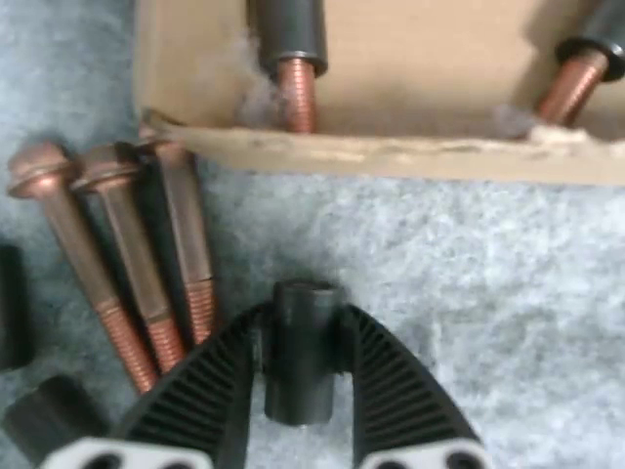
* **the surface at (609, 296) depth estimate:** 12.1 centimeters
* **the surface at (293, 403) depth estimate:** 11.0 centimeters
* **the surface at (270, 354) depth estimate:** 11.3 centimeters
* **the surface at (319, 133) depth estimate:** 12.6 centimeters
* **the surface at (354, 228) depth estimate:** 12.6 centimeters
